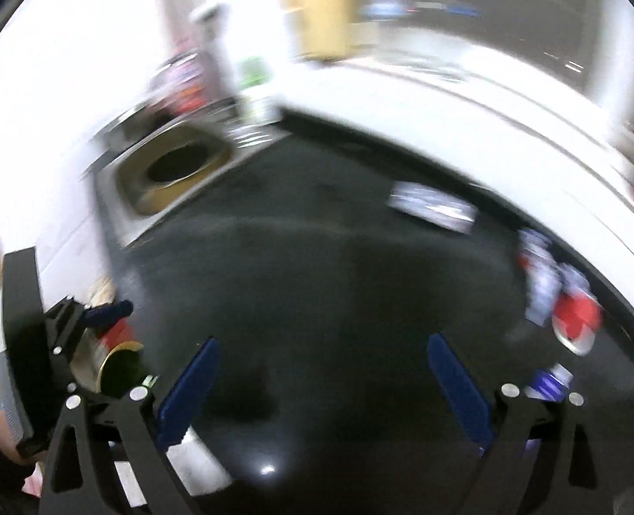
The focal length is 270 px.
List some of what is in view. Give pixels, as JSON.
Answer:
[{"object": "red-labelled can", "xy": [116, 357]}]

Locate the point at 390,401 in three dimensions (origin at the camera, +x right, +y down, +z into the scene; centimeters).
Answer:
(7.7, 15.2, 24.6)

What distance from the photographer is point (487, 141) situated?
311 mm

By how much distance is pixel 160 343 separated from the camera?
302 millimetres

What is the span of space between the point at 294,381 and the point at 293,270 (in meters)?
0.14

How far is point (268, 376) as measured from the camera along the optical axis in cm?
27.4

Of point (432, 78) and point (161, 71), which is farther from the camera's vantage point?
point (161, 71)

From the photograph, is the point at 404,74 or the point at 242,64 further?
the point at 242,64

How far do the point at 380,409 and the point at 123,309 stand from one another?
28.1 cm

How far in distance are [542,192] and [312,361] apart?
40.6 cm

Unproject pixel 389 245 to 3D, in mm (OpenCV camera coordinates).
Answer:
(101, -18, 362)

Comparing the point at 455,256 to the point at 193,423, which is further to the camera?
the point at 455,256

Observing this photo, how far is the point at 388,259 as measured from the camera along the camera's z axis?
1.142 ft

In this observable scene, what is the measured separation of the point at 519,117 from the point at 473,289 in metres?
0.26

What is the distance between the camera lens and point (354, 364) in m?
0.27

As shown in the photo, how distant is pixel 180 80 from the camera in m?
0.66

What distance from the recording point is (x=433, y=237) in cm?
36.2

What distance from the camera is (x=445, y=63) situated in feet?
1.03
